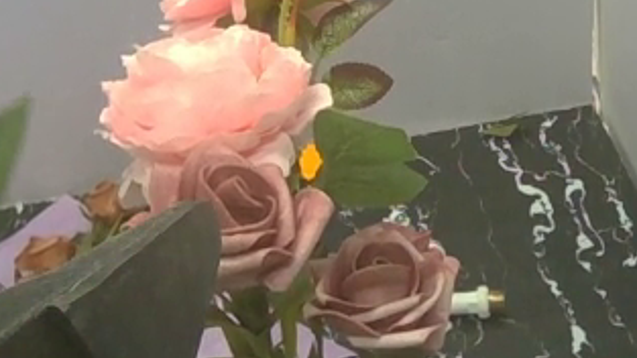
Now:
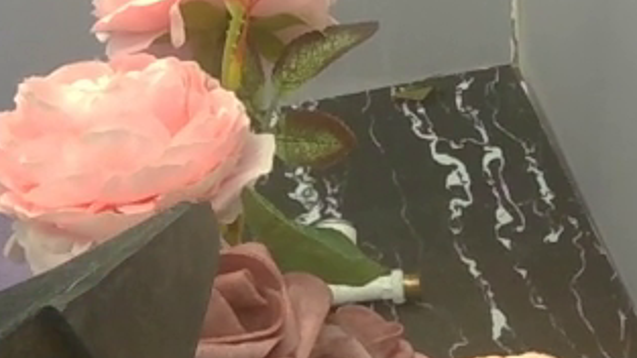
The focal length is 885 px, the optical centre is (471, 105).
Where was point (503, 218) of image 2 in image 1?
[584, 244]
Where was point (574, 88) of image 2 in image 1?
out of view
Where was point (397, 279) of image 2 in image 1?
[483, 295]
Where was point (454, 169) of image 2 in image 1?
[538, 199]
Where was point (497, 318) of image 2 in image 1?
[577, 334]
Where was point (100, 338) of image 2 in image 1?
on the gripper
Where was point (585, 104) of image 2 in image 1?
out of view
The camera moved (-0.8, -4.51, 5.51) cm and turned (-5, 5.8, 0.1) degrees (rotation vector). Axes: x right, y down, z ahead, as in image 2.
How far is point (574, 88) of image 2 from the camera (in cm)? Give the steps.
Match in image 1: out of view, so can't triangulate
Depth by eye ≈ 75.5 cm
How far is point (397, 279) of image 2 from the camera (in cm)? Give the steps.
Match in image 1: (483, 295)
Lens distortion: small
Corrected for the turn = (483, 295) rotated by (5, -5.8, -0.1) degrees = (394, 216)
Parallax in y = 216 - 279 = -63 px
Pixels from centre = 216 - 105 = 111 px
Depth = (focal length * move down - pixels from centre * move ahead) / parallax = (885 * (-4.51) - 111 * 5.51) / (-63) = (-3991.35 - 611.61) / (-63) = -4602.96 / (-63) = 73.1 cm
